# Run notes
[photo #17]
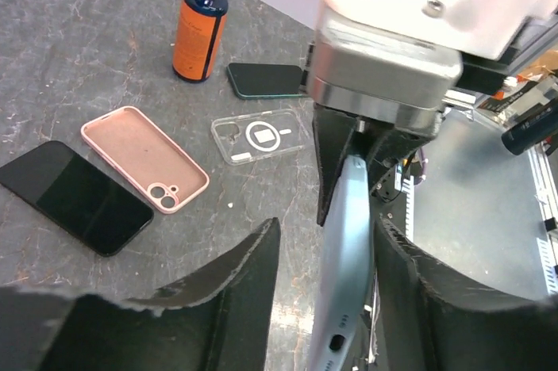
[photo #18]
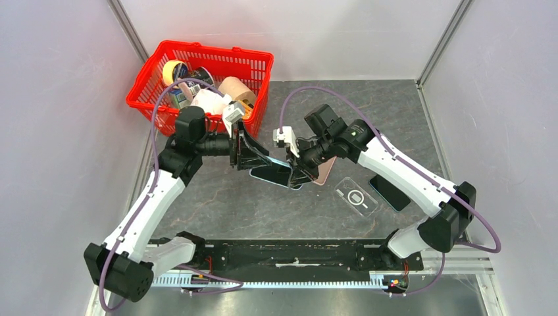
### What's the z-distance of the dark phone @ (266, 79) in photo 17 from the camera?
It's about 0.595 metres away.

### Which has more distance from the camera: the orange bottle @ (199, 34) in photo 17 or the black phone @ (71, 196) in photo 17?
Looks like the orange bottle.

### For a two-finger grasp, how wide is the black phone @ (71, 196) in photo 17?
Roughly 0.073 metres.

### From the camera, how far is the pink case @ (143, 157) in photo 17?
Somewhere near 0.434 metres.

